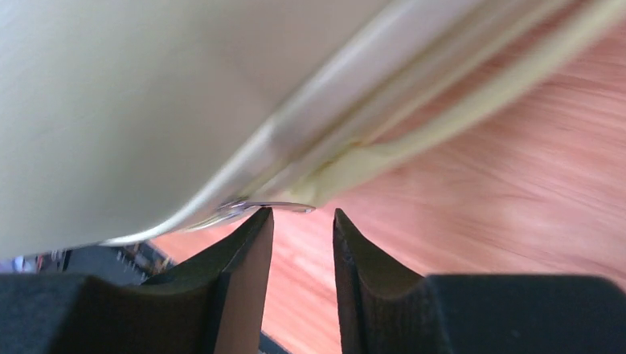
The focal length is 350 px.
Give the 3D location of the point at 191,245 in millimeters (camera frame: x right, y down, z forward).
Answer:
(-116, 65, 333)

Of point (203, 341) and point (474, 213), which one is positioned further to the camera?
point (474, 213)

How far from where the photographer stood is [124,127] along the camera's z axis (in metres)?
0.094

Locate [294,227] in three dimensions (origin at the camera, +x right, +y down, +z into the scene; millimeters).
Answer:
(-15, 40, 276)

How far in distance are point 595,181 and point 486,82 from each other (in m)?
0.080

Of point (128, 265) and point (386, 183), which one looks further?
point (128, 265)

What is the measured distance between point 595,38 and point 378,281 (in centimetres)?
20.1

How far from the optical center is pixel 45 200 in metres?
0.101

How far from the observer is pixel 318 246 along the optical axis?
266mm

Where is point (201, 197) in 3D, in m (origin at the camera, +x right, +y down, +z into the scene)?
(-0.042, 0.008, 0.129)

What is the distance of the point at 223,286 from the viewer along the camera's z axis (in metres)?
0.073

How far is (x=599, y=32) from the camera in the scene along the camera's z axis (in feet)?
0.590

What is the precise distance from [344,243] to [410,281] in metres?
0.031

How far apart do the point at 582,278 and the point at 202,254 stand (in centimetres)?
8.2

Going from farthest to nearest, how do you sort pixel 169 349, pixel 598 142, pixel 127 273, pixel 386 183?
pixel 127 273, pixel 386 183, pixel 598 142, pixel 169 349

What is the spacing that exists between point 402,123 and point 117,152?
178 millimetres

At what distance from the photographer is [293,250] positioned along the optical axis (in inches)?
10.91

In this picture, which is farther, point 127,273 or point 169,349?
point 127,273

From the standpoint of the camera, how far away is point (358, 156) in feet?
0.739

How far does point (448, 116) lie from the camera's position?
0.214 m

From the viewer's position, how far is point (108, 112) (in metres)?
0.090

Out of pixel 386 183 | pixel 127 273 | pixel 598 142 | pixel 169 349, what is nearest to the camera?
pixel 169 349
